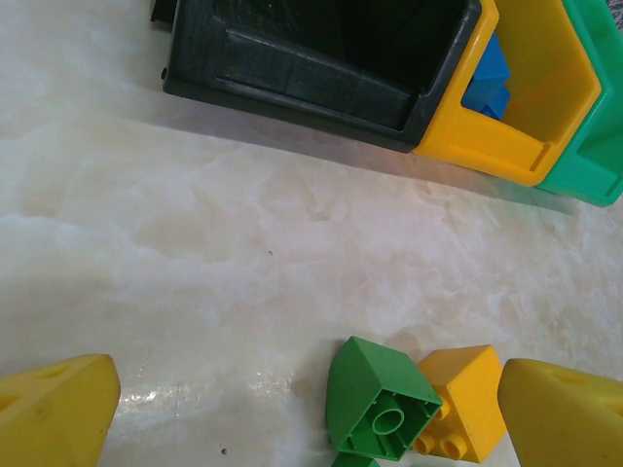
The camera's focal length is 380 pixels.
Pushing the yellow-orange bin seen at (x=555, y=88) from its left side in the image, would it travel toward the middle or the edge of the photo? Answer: the edge
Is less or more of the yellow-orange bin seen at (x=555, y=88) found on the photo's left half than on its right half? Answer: less
